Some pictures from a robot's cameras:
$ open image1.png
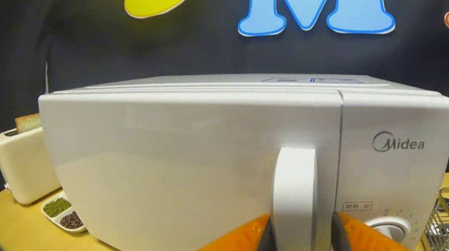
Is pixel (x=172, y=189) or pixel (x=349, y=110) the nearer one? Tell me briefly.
Pixel (x=349, y=110) is closest.
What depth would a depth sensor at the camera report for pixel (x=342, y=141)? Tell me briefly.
Pixel (x=342, y=141) sits about 0.110 m away.
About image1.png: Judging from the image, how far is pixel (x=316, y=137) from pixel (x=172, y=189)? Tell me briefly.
Roughly 0.102 m in a straight line.
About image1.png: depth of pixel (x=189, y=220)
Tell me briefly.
Approximately 0.163 m.
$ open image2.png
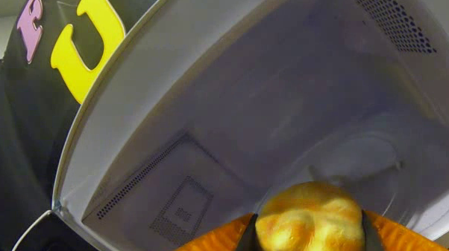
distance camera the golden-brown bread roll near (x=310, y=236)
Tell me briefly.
Approximately 0.104 m.
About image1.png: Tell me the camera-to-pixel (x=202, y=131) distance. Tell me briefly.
0.136 m or so.
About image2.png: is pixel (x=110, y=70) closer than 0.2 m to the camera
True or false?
true
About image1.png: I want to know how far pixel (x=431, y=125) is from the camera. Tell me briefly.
0.091 m or so.
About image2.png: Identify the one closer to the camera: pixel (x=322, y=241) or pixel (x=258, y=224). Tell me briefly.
Pixel (x=322, y=241) is closer to the camera.
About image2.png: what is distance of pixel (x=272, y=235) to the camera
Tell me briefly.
Around 0.111 m.
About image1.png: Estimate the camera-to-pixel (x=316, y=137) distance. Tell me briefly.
0.114 m or so.
